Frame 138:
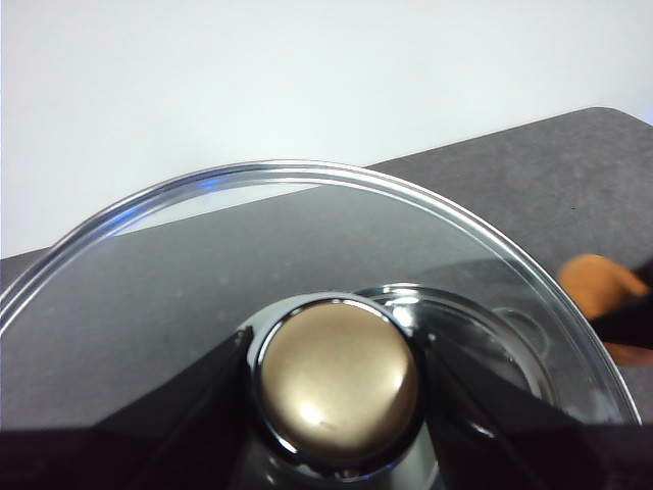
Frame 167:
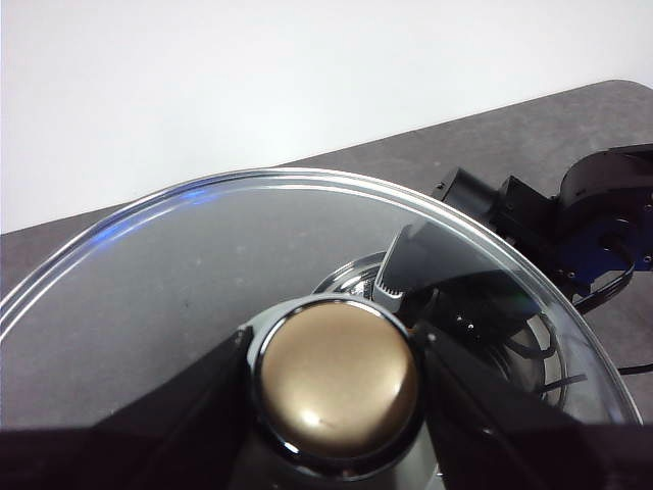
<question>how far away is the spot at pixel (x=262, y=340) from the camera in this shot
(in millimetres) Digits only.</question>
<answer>115</answer>
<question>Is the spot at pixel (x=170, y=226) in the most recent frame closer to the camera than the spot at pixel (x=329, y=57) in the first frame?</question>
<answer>yes</answer>
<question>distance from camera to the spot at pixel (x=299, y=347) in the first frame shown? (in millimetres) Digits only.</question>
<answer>109</answer>
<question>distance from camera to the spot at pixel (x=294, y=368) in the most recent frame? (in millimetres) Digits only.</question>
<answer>108</answer>
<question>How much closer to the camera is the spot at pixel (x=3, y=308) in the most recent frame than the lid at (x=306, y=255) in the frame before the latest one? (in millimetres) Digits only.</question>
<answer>452</answer>
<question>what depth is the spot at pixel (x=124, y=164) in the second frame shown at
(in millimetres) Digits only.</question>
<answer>769</answer>
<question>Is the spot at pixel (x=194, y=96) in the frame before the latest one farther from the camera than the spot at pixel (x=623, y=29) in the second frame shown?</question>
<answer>no</answer>
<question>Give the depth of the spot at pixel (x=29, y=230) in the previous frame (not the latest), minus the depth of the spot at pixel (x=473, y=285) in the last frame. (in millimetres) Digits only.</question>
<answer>509</answer>
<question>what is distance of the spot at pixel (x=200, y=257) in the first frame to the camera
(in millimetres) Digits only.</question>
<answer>644</answer>
